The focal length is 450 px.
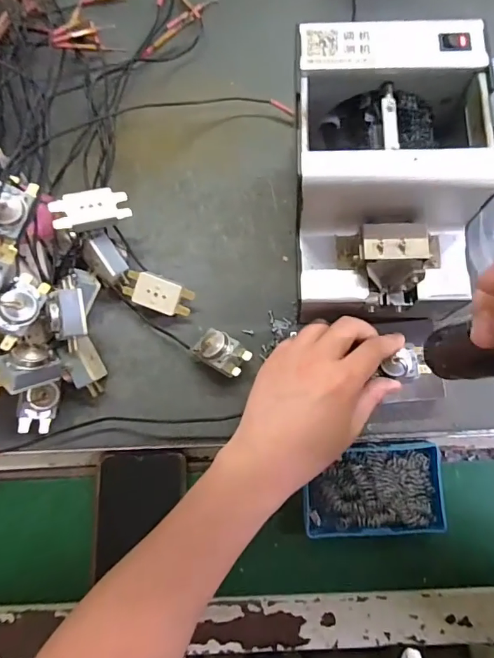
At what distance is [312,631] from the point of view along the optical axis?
386 millimetres

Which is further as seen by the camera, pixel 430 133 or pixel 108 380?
pixel 108 380

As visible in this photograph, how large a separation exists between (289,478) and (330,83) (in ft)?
0.89

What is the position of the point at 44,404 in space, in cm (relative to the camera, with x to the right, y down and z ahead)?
(-16.3, 5.8, 38.4)

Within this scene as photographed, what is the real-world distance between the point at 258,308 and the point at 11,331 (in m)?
0.20

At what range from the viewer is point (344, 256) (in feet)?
1.07

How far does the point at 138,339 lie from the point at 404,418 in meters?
0.24

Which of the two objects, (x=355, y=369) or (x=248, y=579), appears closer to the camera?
(x=355, y=369)

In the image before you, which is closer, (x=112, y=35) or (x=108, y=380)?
(x=108, y=380)

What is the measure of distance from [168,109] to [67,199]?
0.16m

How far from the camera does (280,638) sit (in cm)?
38.7

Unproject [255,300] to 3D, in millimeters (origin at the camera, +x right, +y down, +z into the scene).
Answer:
(9, -28, 407)

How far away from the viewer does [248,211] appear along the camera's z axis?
1.384ft

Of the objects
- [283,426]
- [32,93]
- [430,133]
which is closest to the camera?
[283,426]

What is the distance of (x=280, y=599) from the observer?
39.3 centimetres

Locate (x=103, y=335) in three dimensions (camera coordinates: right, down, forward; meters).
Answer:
(-0.126, 0.003, 0.412)

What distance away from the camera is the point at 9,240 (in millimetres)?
357

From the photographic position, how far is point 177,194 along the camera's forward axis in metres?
0.44

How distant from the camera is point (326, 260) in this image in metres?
0.33

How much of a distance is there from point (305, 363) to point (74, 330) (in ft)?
0.60

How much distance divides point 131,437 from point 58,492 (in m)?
0.09

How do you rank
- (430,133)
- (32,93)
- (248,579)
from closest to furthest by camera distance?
(430,133) → (248,579) → (32,93)

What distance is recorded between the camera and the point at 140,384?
0.40 m
